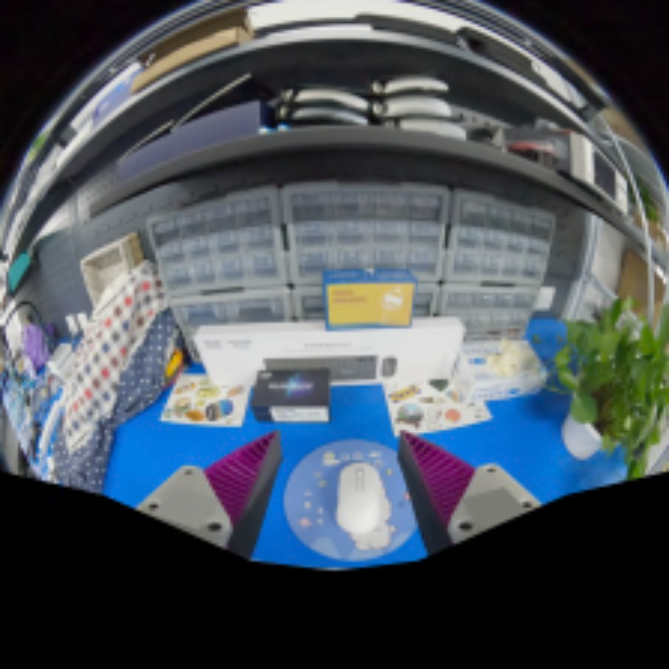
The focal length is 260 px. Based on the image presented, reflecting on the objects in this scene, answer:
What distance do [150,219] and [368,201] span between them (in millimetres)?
416

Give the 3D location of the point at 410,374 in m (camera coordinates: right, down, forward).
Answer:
(0.156, 0.085, 0.520)

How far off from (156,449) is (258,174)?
2.056 feet

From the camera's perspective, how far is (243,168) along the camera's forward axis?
1.561 ft

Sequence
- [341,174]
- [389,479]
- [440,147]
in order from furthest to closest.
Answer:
[341,174]
[389,479]
[440,147]

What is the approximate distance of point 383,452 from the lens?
0.40 meters

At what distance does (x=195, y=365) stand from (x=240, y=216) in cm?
40.3

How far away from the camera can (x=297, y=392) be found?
1.513 feet

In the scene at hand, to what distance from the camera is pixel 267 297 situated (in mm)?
491

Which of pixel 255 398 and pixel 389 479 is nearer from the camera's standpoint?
pixel 389 479

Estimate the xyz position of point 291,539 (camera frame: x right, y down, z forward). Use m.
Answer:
(-0.064, 0.299, 0.286)

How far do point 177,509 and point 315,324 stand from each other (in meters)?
0.42

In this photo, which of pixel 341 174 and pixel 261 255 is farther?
pixel 341 174

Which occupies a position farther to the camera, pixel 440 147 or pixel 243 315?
pixel 243 315

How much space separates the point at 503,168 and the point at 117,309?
0.75 meters

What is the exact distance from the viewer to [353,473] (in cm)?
35.7

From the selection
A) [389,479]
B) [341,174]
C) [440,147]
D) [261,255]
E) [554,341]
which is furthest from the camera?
[554,341]

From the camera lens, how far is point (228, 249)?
17.08 inches

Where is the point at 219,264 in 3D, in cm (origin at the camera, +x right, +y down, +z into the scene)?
(-22.0, -13.2, 45.1)

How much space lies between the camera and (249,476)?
10.2 cm

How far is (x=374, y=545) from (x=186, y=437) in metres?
0.40

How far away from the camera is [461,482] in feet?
0.29

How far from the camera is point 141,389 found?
45.6 cm
